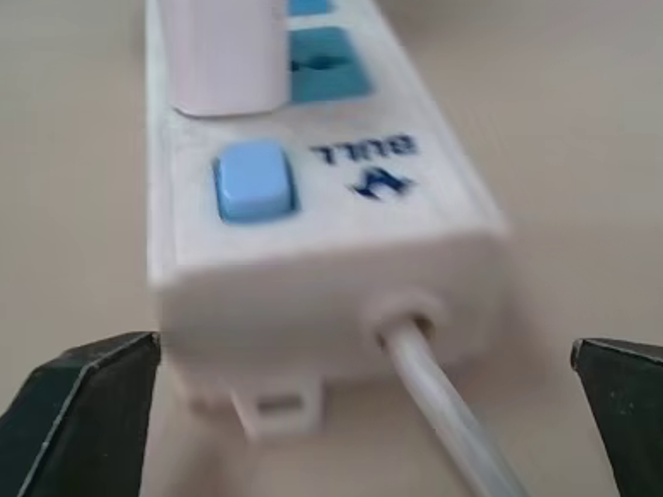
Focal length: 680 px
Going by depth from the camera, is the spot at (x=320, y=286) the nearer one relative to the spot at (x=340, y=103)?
yep
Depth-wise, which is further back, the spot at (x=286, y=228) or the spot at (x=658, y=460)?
the spot at (x=286, y=228)
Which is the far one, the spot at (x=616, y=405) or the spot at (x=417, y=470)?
the spot at (x=417, y=470)
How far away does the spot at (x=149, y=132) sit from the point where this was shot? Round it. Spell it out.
thirteen centimetres
